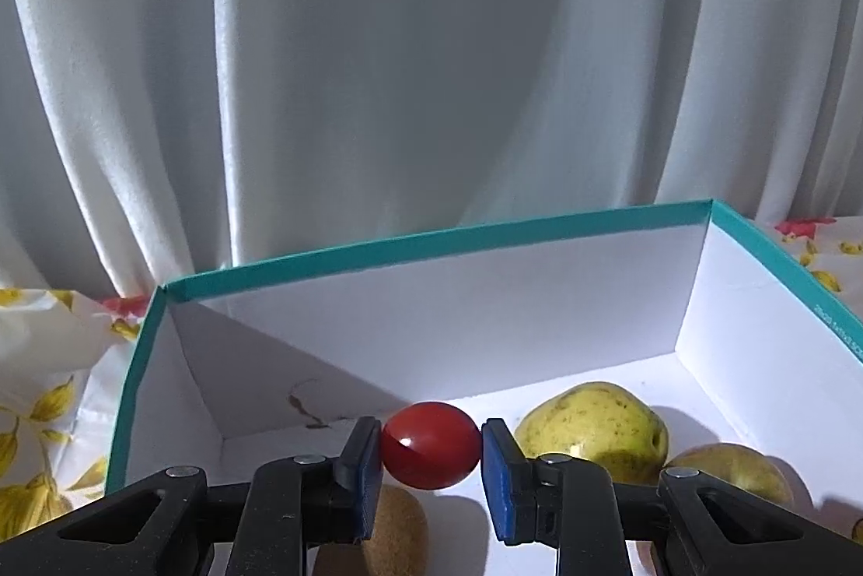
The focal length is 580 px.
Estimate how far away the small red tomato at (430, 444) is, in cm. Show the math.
Actual span: about 2.1 cm
Edge pixels: (430, 402), (430, 489)
Apparent span = 489 - 402 = 87 px
Depth = focal length * actual span / apparent span = 580 * 2.1 / 87 = 14.0 cm
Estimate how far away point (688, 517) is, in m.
0.077
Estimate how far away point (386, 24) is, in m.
0.332
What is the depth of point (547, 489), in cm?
9.9
